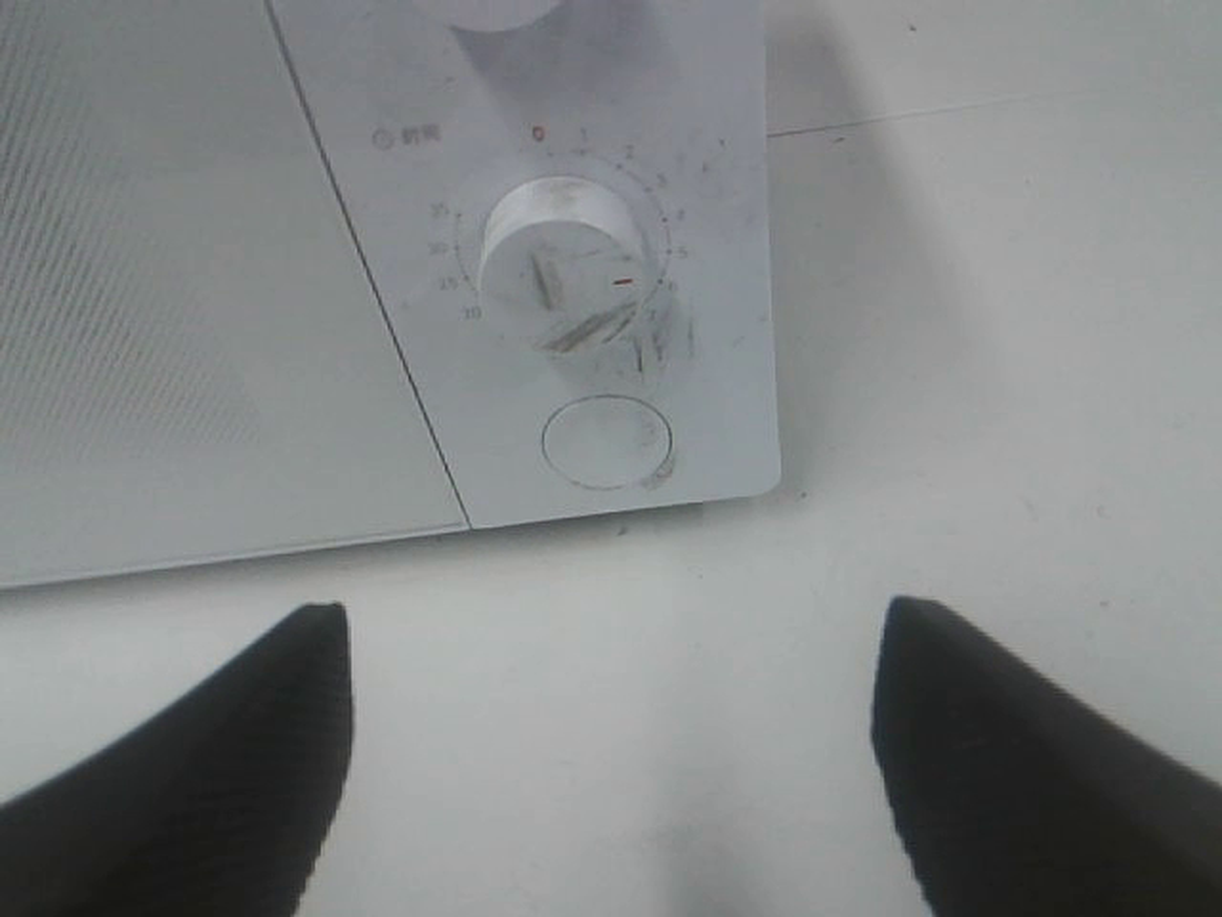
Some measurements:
Checking: how far is the round button near (608, 444) from my camera right now in inches? No need to be exact. Reply in plain English. From the look of it, the round button near (608, 444) is 10 inches from the camera.
Tell me how far into the scene the microwave sits, measured from the camera. Measure in inches. No need to be exact. Reply in plain English. From the viewpoint of this photo, the microwave is 9 inches away.
